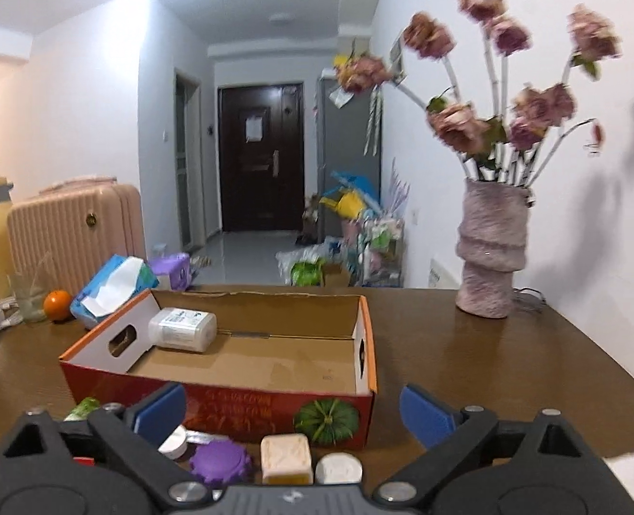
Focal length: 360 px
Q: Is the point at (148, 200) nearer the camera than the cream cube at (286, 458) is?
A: No
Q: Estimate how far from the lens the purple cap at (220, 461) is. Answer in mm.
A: 259 mm
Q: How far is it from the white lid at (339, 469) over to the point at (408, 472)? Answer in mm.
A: 246 mm
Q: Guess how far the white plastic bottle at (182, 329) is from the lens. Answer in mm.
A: 453 mm
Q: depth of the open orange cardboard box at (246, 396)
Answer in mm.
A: 285 mm
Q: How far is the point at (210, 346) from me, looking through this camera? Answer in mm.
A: 482 mm
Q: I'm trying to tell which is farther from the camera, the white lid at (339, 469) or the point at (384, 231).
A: The point at (384, 231)
